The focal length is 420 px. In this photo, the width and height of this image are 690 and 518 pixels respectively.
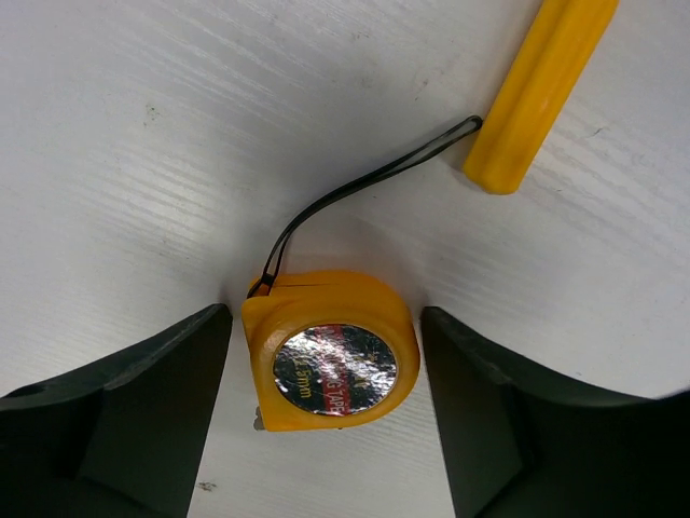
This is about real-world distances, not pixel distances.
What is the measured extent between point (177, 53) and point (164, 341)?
0.076 metres

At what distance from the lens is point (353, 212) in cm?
13.2

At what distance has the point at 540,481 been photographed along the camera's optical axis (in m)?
0.065

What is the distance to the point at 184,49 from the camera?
11.1cm

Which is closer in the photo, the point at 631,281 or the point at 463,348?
the point at 463,348

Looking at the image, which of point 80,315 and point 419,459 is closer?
point 80,315

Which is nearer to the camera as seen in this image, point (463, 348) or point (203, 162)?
point (463, 348)

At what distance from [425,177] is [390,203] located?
1.3 centimetres

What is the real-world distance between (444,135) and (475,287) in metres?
0.055

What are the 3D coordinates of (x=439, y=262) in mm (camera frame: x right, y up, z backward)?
(33, 1, -141)

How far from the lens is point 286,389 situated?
13.7cm

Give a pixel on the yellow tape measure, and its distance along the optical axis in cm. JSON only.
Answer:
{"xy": [329, 351], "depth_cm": 13.0}

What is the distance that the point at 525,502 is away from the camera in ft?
0.240

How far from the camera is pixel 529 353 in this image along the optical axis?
0.522 feet

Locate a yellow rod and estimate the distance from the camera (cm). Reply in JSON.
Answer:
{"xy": [539, 87], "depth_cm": 10.3}

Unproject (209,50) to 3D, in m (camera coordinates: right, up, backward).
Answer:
(-0.035, 0.057, -0.111)

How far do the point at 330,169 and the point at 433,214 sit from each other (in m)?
0.035

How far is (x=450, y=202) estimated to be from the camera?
131 mm

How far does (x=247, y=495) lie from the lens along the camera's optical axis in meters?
0.196
